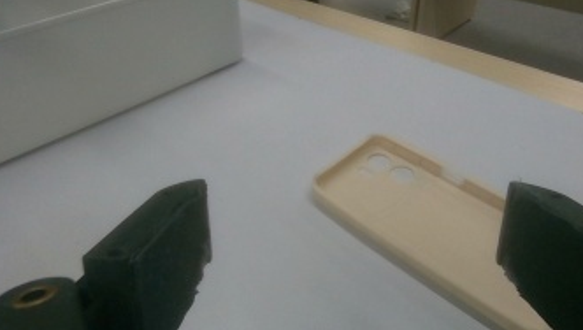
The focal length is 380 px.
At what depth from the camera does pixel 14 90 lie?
299mm

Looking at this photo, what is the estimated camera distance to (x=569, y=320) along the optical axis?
6.9 cm

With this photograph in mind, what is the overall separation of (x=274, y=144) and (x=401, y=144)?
0.100 metres

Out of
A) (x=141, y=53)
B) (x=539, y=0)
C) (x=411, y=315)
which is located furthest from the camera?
(x=539, y=0)

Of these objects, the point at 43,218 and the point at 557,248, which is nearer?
the point at 557,248

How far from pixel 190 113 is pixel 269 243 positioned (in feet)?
0.560

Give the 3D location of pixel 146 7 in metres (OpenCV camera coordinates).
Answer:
(-0.120, -0.131, 0.331)

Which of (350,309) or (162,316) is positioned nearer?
(162,316)

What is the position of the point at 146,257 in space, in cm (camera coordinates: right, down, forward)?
(-2.5, 1.6, 6.7)

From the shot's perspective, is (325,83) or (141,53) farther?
(325,83)

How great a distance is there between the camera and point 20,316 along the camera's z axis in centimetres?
5.8

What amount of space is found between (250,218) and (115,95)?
7.29 inches

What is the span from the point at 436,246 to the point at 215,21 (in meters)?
0.291

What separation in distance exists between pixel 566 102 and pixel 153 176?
386 millimetres

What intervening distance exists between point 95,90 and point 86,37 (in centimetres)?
4.4

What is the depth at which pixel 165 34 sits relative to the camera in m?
0.352

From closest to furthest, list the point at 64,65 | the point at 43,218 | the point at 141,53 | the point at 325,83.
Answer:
the point at 43,218 < the point at 64,65 < the point at 141,53 < the point at 325,83

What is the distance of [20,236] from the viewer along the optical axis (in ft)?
0.863

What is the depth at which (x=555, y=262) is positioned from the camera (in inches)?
2.86

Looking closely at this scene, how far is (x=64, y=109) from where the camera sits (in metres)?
0.328

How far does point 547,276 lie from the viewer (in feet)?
0.247

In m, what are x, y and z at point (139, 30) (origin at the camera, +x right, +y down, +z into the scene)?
(-0.128, -0.114, 0.336)

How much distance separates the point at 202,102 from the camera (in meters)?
0.369
